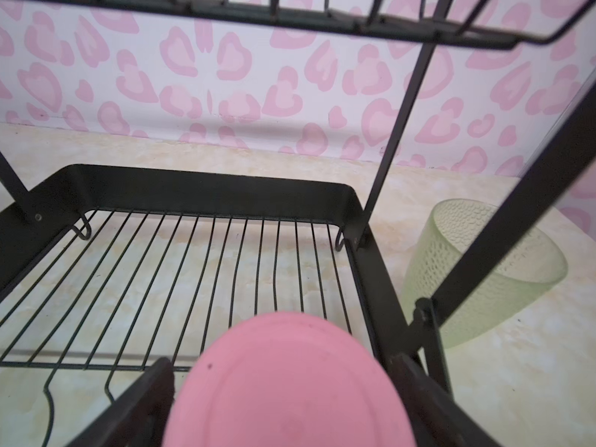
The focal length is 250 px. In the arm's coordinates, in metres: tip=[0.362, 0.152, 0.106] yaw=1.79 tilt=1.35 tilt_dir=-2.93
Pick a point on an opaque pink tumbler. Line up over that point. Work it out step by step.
Opaque pink tumbler: at (285, 386)
Going straight down, the gripper lands at: (276, 371)
Offset right in the image ≈ 0.001 m
Offset up in the image ≈ -0.017 m
Image right, in the arm's axes = (cos(yaw), sin(yaw)) = (cos(1.79), sin(1.79)) = (-0.217, 0.976)
Image up, in the arm's axes = (-sin(yaw), cos(yaw)) = (-0.976, -0.217)
Move = offset right * image right + offset up * image up = 0.001 * (-0.217, 0.976) + (-0.017) * (-0.976, -0.217) = (0.016, 0.005) m
New position = tip + move = (0.362, 0.152) + (0.016, 0.005) = (0.378, 0.157) m
Length of the move = sqrt(0.016^2 + 0.005^2) = 0.017 m
Already lined up (within 0.02 m)? 0.017 < 0.02, so yes
